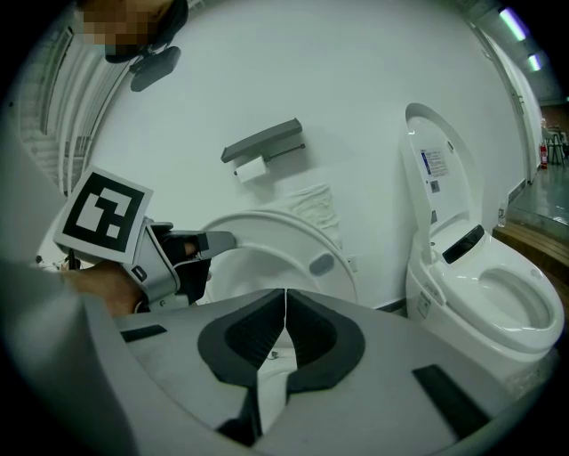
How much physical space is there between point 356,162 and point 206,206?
0.64 metres

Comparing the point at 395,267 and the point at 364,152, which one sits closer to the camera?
the point at 364,152

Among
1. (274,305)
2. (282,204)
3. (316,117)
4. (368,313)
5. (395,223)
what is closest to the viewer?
(368,313)

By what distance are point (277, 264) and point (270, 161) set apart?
38.5cm

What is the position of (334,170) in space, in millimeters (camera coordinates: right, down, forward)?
(177, -190, 455)

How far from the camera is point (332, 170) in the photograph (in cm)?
45.6

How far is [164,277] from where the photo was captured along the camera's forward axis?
0.08 m

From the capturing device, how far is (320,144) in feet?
1.43

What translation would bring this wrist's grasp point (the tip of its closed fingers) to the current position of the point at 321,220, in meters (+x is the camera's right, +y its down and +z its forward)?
(0.072, -0.058, 0.137)

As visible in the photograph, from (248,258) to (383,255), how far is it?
22.69 inches

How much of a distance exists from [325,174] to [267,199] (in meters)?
0.24

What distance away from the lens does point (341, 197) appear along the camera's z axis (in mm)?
479

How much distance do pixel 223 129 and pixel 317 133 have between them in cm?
36.7

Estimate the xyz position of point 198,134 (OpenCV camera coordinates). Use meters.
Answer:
(-0.377, -0.381, 0.461)

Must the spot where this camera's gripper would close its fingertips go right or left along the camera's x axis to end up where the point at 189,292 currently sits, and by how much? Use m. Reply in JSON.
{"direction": "left", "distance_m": 0.105}

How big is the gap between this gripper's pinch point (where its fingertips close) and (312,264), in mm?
129

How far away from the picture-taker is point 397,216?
46.6 cm

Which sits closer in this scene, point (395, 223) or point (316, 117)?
point (316, 117)

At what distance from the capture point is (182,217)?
1.923ft

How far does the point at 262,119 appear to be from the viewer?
424mm

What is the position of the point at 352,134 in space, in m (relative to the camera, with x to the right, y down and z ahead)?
(0.241, -0.318, 0.407)

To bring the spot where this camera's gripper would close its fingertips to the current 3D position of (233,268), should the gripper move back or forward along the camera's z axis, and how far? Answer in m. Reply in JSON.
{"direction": "forward", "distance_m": 0.163}

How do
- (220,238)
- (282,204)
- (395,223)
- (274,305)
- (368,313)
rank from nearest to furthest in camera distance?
(368,313), (274,305), (220,238), (282,204), (395,223)

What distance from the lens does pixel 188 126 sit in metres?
0.45

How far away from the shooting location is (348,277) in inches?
8.67

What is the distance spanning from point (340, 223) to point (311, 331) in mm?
484

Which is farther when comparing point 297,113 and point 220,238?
point 297,113
